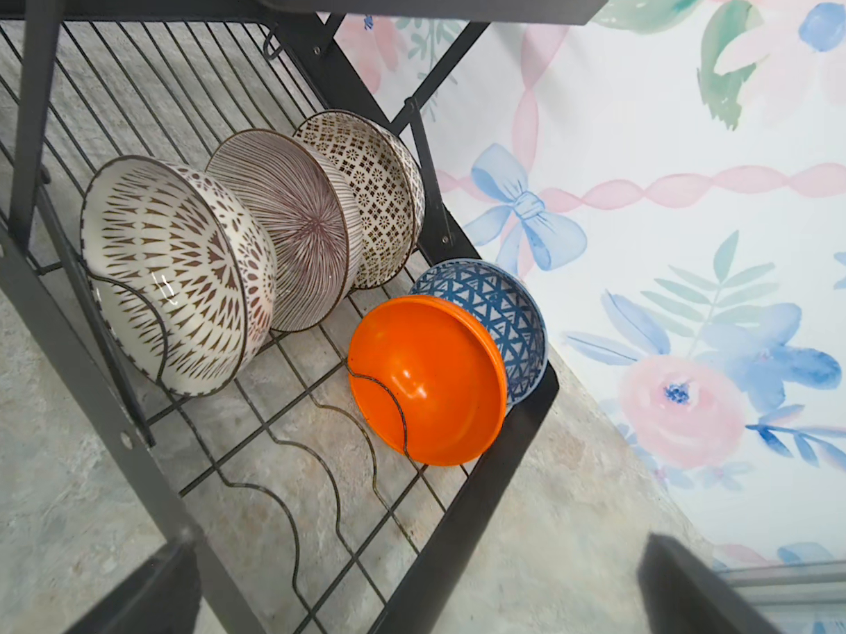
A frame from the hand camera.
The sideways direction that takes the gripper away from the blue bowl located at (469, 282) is left.
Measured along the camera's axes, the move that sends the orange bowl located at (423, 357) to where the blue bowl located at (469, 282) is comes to 3 cm right, 5 cm up and 0 cm forward.
